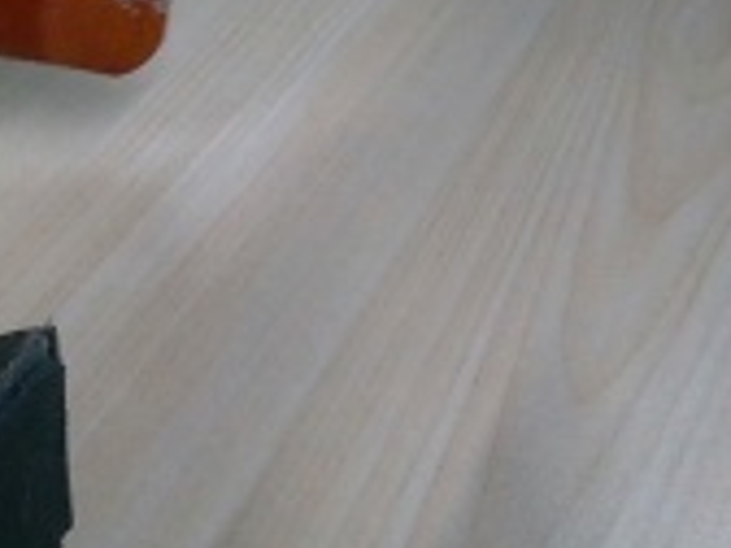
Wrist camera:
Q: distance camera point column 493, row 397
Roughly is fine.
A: about 0.15 metres
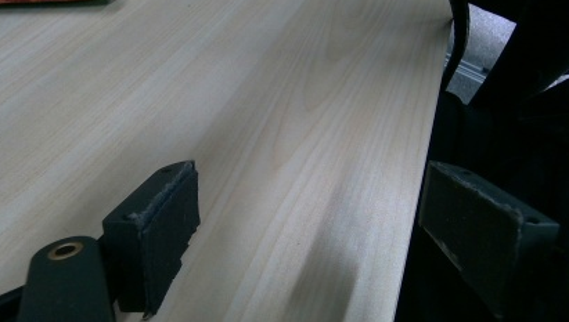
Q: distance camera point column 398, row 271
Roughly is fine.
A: about 0.13 metres
